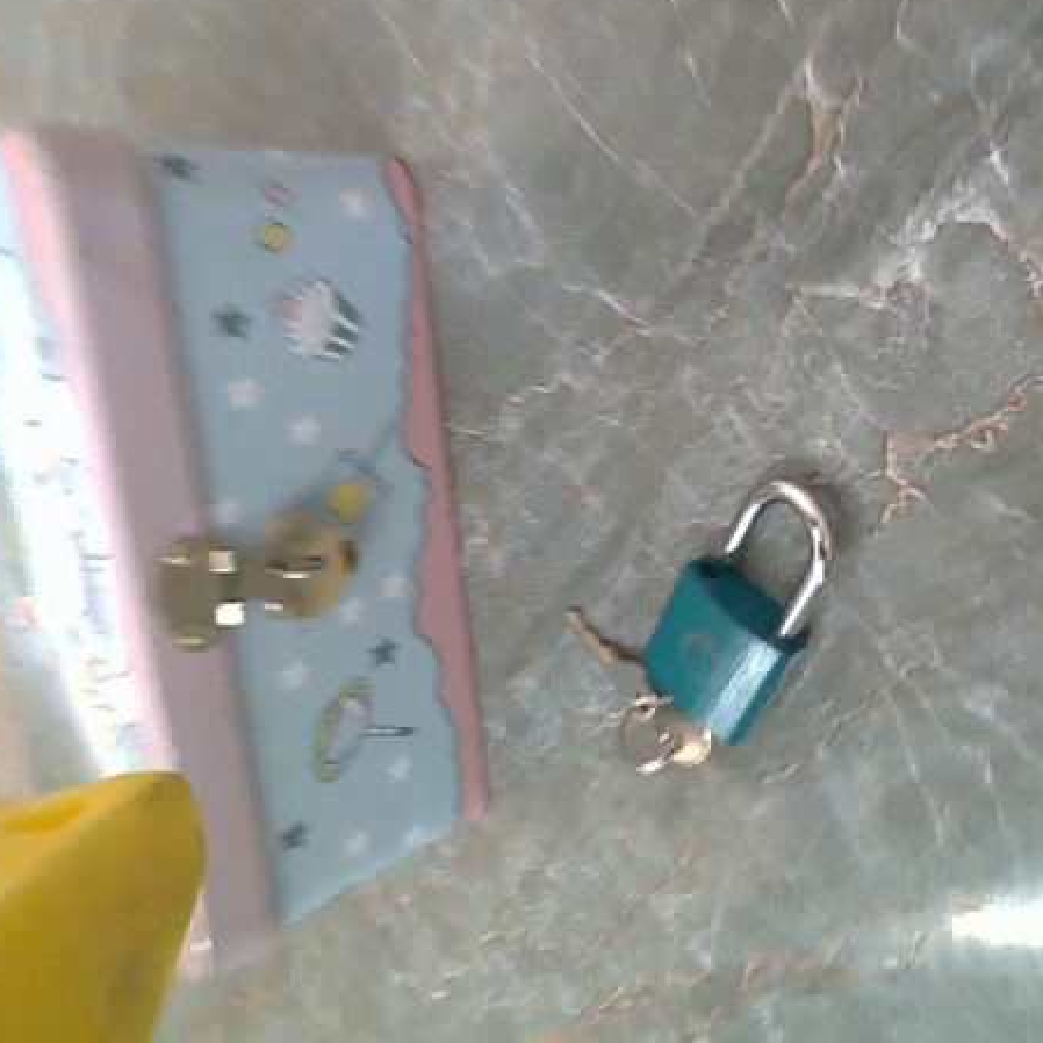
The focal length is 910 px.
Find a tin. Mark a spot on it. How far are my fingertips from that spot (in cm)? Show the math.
Where the fingertips would meet: at (649, 819), depth ≈ 9.3 cm
Tin: at (277, 626), depth ≈ 18.9 cm
Ahead = object depth - fingertip depth = 18.9 - 9.3 = 9.6 cm
Right of the fingertips ≈ -7.7 cm
Down from the fingertips ≈ -0.4 cm
Total distance = √(ahead² + right² + down²) = √(9.6² + (-7.7)² + (-0.4)²) = 12.3 cm
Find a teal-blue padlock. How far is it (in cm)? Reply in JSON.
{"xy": [732, 637], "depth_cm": 15.3}
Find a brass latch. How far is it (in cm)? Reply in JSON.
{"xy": [242, 570], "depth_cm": 18.0}
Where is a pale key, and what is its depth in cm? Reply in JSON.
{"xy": [677, 739], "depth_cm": 18.3}
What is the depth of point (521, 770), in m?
0.22
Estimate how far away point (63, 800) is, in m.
0.09
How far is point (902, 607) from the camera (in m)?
0.14
